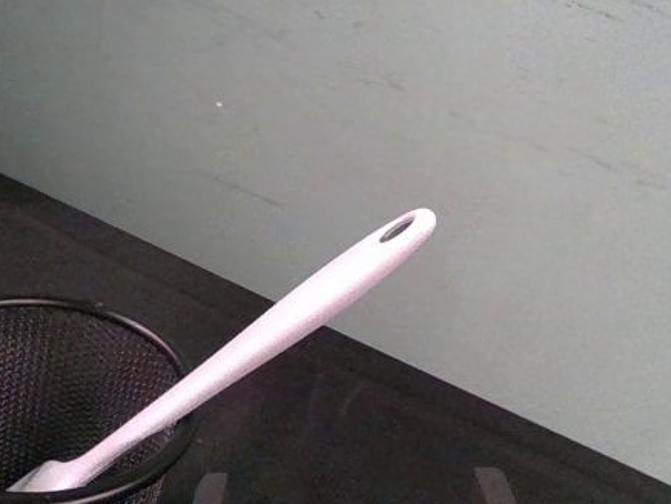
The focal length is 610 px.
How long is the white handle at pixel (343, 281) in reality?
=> Approximately 128mm
